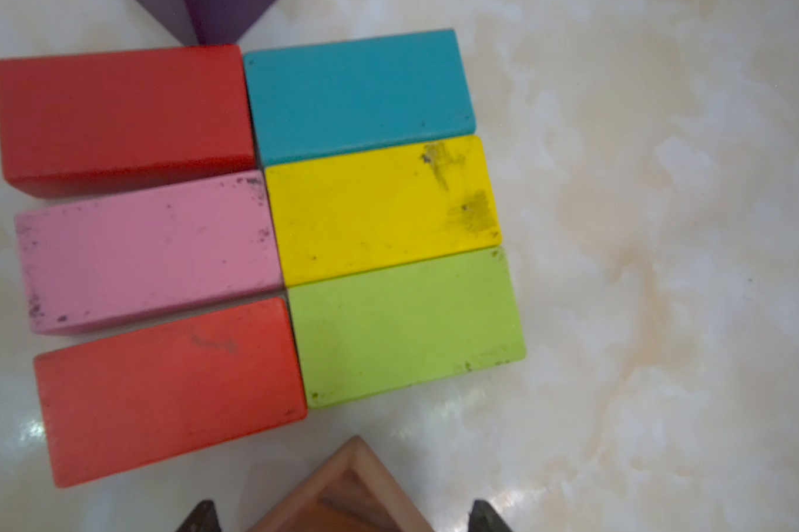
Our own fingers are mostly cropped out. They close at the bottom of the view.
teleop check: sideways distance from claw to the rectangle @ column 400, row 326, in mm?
right: 14 millimetres
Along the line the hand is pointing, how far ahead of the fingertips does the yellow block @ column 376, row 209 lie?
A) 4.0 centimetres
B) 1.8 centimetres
A
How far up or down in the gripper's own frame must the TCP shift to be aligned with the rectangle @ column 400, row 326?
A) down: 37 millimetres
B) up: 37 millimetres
B
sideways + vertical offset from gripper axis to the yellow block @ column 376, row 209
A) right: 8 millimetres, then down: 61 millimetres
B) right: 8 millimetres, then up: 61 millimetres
B
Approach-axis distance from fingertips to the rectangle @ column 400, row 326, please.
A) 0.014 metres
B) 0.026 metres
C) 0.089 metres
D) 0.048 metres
B
